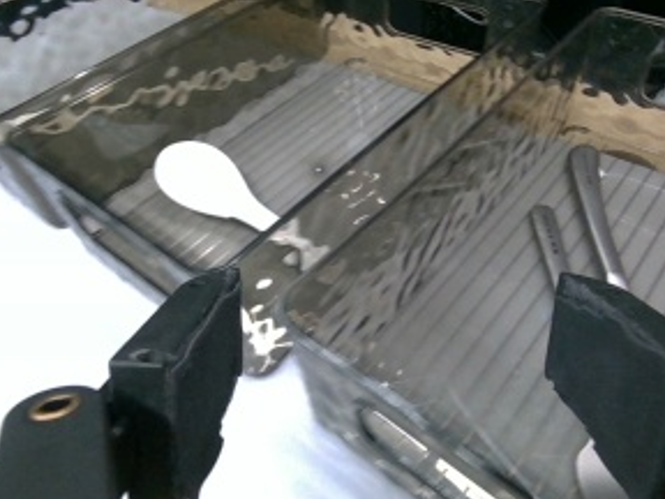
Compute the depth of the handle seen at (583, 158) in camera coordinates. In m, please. 0.300 m
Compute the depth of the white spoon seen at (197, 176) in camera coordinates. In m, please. 0.297 m
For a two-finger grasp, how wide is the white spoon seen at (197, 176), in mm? 37 mm
